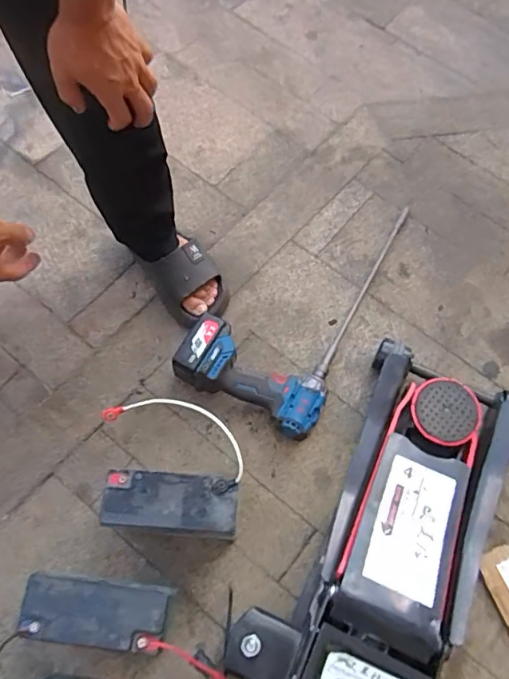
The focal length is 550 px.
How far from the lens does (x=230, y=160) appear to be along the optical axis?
1118 millimetres

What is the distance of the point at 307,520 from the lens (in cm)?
84.9

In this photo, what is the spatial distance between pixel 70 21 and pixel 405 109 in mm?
833

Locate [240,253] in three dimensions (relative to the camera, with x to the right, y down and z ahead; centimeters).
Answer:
(-2.6, -15.9, 103.6)

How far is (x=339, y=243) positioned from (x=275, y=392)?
0.341 m

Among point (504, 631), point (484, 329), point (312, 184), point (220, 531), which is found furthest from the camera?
point (312, 184)

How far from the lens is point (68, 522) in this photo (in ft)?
2.742

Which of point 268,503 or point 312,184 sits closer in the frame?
point 268,503

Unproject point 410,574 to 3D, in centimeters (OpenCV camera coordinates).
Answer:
(20.9, 31.6, 71.5)

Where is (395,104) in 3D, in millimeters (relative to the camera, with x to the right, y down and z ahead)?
(302, -497, 1181)

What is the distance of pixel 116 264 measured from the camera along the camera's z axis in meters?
1.018

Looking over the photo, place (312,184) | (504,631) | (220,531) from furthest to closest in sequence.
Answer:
(312,184) > (504,631) > (220,531)

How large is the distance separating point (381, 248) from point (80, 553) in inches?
29.30

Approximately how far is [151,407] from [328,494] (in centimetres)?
32.6

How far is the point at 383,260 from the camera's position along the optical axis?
1035 mm

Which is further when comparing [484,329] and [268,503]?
[484,329]

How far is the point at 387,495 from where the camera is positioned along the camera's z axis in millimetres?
793

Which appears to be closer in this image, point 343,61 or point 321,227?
point 321,227

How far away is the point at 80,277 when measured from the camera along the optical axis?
1.003 metres

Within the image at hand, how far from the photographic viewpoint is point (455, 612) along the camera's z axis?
68.7 cm

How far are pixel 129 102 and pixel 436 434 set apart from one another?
0.627m

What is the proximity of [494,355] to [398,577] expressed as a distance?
1.489ft

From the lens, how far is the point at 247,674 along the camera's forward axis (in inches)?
26.89
